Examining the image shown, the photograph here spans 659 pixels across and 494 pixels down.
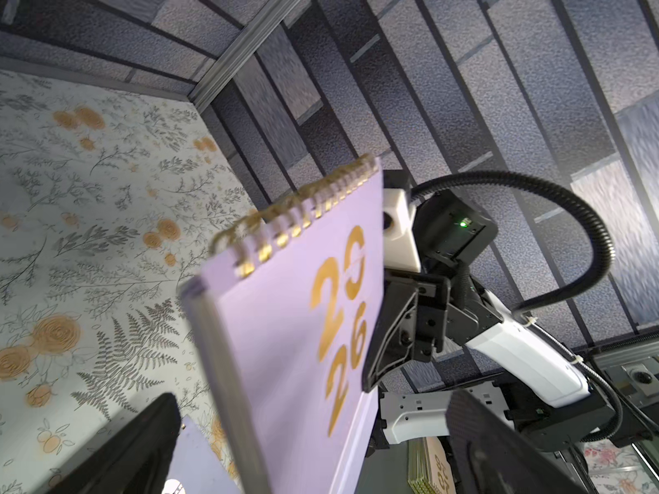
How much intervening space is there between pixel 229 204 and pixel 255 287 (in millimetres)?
627

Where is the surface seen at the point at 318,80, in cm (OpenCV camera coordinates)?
(-2.8, -37.7, 66.6)

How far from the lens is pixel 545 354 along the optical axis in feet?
1.14

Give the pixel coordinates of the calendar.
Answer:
[296,342]

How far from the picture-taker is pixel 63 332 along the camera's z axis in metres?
0.29

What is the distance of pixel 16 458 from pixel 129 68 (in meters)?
0.61

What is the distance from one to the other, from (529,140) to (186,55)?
0.76 metres

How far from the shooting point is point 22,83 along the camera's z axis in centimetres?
35.5

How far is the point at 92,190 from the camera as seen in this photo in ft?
1.24

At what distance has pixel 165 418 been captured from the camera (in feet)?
0.28

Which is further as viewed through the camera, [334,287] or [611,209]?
[611,209]

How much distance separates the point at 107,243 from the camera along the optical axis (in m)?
0.37

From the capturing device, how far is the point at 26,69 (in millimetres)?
382

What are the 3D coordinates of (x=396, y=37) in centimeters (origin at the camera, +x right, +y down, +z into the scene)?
(14.2, -42.1, 60.5)

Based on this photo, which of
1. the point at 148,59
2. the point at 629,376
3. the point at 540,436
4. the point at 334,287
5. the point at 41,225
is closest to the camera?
the point at 334,287

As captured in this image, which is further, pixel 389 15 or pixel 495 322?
pixel 389 15

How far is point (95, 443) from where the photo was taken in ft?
0.90

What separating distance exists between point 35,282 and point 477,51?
0.80 metres
